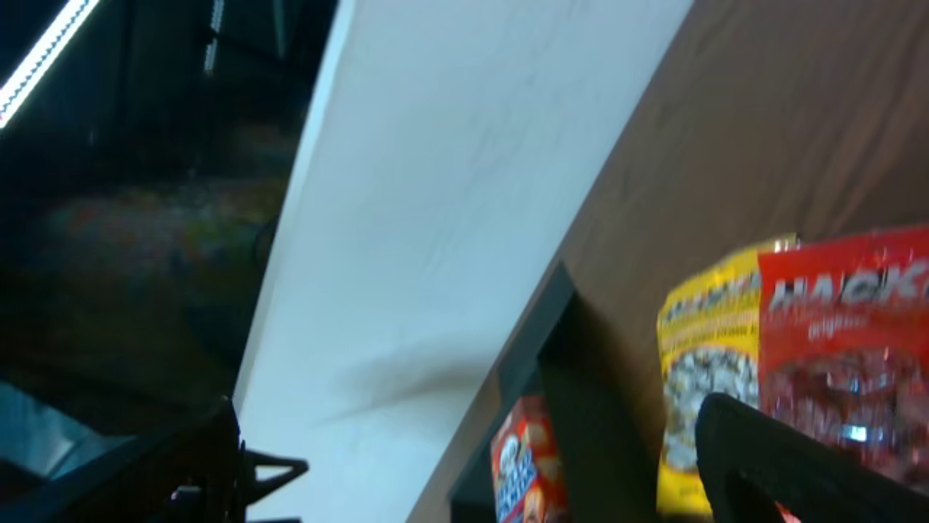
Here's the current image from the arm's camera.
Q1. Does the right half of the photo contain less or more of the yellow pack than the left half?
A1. More.

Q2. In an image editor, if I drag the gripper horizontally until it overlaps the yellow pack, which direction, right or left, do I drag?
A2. Right.

